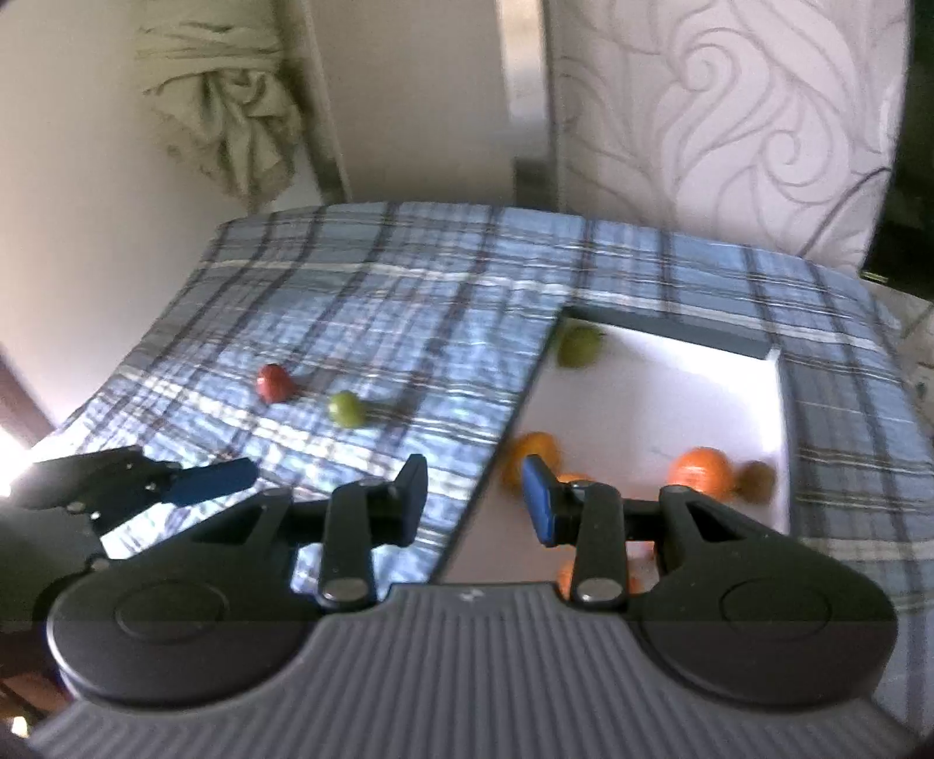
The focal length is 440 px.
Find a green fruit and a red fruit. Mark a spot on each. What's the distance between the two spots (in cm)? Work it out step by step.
Green fruit: at (348, 412), depth: about 29.5 cm
Red fruit: at (274, 383), depth: about 31.9 cm
Difference across the image: about 7.3 cm
Depth difference = 31.9 - 29.5 = 2.4 cm
Distance = sqrt(difference across the image^2 + depth difference^2) = sqrt(7.3^2 + 2.4^2) = 7.7 cm
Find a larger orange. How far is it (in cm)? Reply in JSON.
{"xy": [705, 470], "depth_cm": 20.4}
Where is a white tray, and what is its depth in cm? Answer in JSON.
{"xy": [657, 396], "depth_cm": 28.8}
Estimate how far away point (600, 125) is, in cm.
50.4
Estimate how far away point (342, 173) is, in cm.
63.2
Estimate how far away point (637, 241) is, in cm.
43.3
